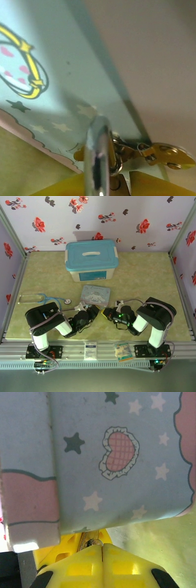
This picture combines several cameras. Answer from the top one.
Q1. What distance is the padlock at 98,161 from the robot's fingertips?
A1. 4.3 cm

